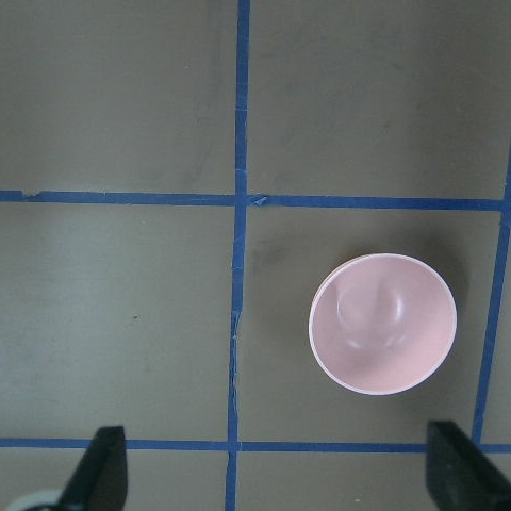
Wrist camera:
> Need the left-right offset of the bowl @ (381, 329) wrt the fingertips. Answer in mm.
Estimate: 119 millimetres to the right.
> Still short of the bowl @ (381, 329) after the jaws advance 700 millimetres straight ahead? (yes/no)
No
